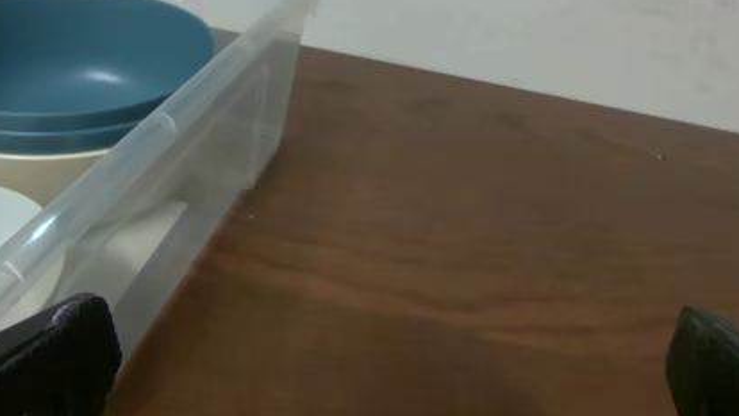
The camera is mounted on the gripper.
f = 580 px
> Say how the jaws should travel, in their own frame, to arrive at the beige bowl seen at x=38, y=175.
Left 16.5 centimeters / down 5.9 centimeters / forward 16.7 centimeters.
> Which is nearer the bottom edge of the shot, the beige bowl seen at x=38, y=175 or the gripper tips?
The gripper tips.
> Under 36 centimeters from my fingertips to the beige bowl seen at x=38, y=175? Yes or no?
Yes.
